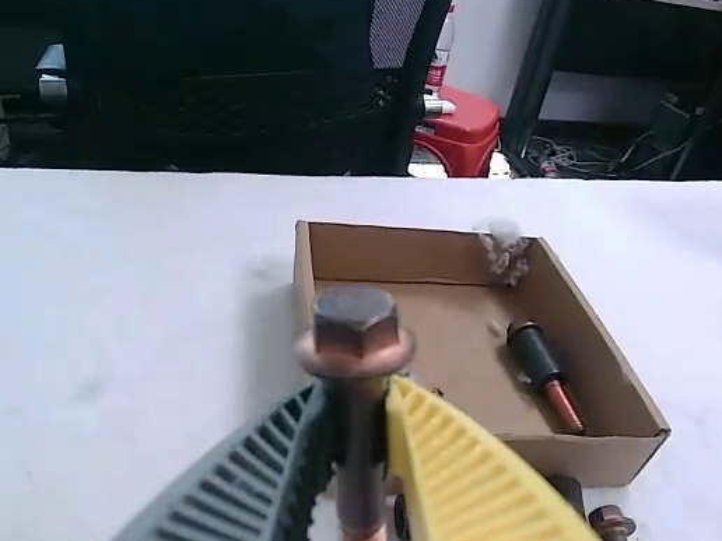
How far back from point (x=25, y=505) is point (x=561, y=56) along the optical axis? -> Something like 69.7 inches.
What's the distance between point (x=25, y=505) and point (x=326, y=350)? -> Estimated: 8.0 inches.
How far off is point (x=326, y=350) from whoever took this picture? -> Estimated at 4.3 inches.
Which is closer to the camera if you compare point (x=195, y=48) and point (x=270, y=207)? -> Point (x=270, y=207) sits closer.
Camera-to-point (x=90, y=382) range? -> It's roughly 12.2 inches from the lens.
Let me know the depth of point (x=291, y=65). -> About 28.8 inches from the camera.
